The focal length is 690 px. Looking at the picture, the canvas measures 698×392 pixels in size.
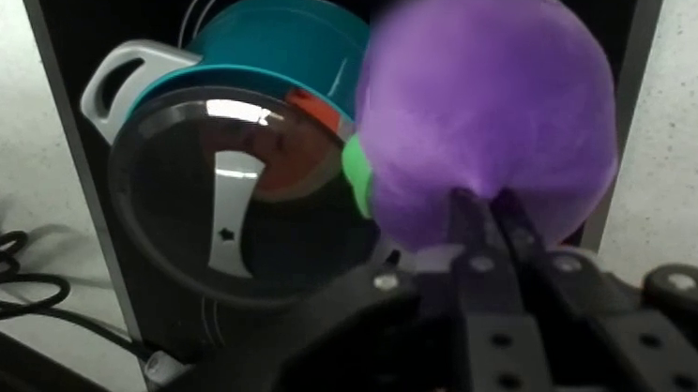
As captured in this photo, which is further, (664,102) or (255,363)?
(664,102)

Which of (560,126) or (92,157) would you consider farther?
(92,157)

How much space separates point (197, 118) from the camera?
0.818 feet

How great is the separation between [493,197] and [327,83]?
0.106 metres

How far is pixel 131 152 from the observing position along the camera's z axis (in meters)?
0.267

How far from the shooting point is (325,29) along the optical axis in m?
0.272

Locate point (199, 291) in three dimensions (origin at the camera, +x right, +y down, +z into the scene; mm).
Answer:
(-65, 41, 305)

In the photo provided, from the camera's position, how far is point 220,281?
29.6 cm

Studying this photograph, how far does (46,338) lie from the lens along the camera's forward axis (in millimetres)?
538

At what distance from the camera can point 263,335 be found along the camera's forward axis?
108 millimetres

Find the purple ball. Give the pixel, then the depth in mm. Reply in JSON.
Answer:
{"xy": [488, 81], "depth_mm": 155}

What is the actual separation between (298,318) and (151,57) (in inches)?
6.53

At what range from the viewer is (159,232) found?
287 mm

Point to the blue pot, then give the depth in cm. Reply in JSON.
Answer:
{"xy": [286, 37], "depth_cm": 25.8}

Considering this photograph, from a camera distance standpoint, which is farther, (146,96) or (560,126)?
(146,96)

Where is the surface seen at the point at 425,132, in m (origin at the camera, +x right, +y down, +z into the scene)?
(0.018, -0.015, 0.158)

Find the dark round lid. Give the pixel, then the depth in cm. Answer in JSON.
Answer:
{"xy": [276, 219], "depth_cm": 26.9}

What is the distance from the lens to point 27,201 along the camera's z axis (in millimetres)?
446

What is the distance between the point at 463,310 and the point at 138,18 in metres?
0.280

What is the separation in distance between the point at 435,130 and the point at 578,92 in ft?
0.113
